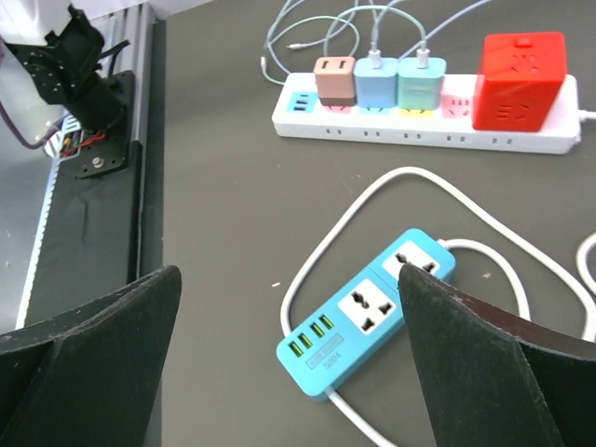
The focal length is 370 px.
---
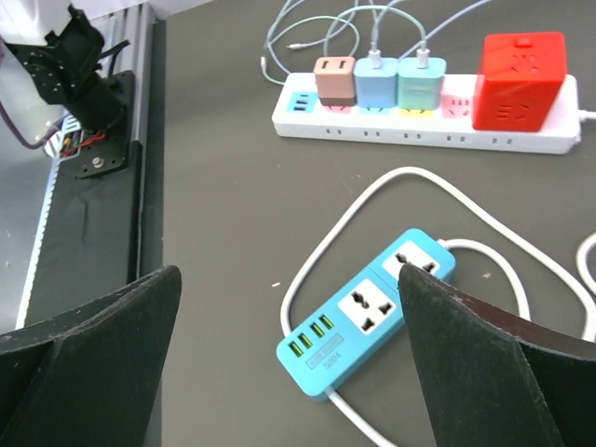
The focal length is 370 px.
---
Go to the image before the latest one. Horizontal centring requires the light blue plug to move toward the left.
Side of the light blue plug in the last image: right.
